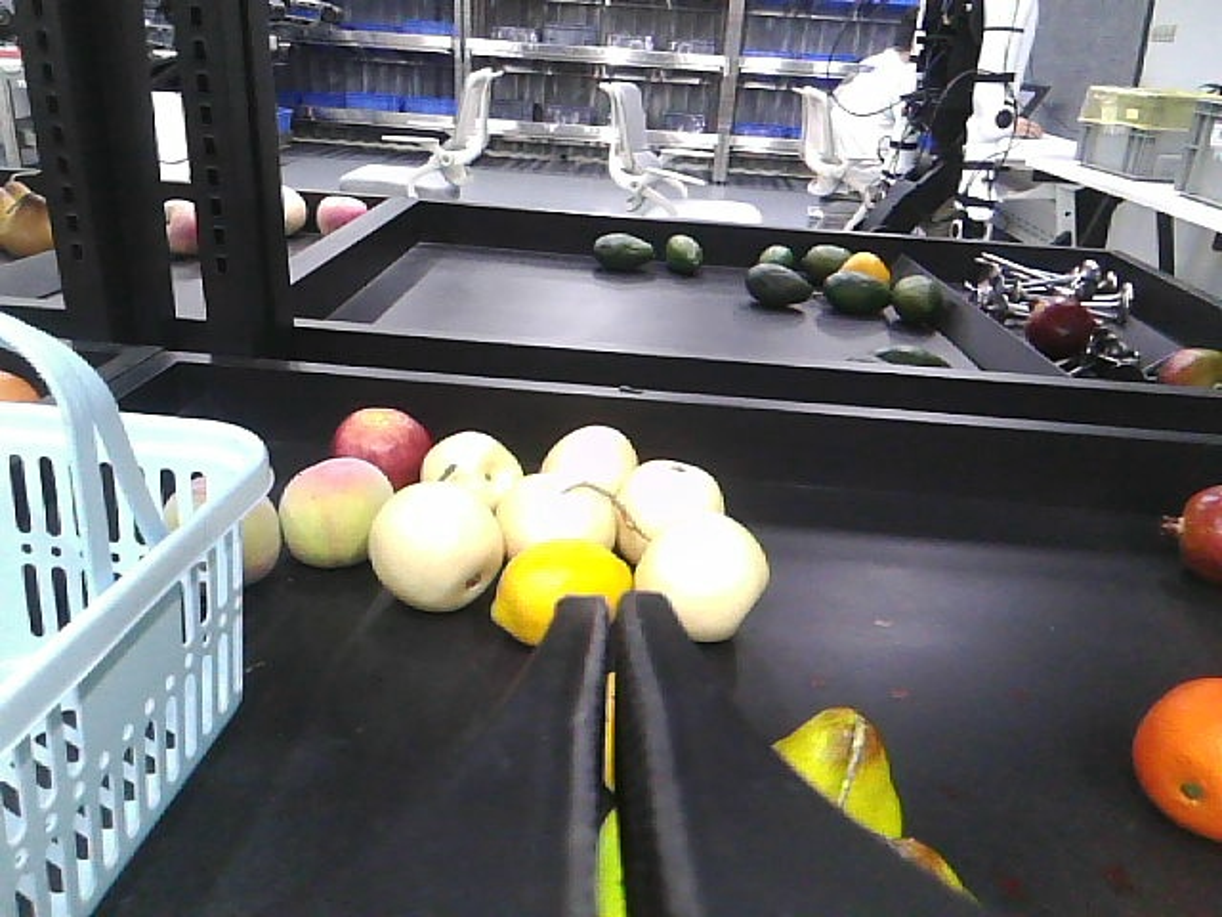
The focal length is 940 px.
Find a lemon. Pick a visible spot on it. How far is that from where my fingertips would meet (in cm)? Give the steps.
Where the fingertips would meet: pixel (607, 665), depth ≈ 12.0 cm
Lemon: pixel (548, 572), depth ≈ 57.3 cm
Ahead = object depth − fingertip depth = 57.3 − 12.0 = 45.3 cm
Right of the fingertips ≈ -3.5 cm
Down from the fingertips ≈ 5.7 cm
Distance = √(ahead² + right² + down²) = √(45.3² + (-3.5)² + 5.7²) = 45.8 cm
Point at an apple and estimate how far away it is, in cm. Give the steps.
Location: (434, 535)
Opposite edges: (389, 500), (481, 591)
Apparent size = √((481 − 389)² + (591 − 500)²) = 129 px
Physical size ≈ 8.4 cm
Depth = focal length × physical size / apparent size = 940 × 8.4 / 129 = 61.2 cm
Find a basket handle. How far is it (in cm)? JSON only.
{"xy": [83, 396], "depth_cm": 33.4}
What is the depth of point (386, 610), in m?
0.620
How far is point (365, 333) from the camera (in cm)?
92.0
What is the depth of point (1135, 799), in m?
0.501
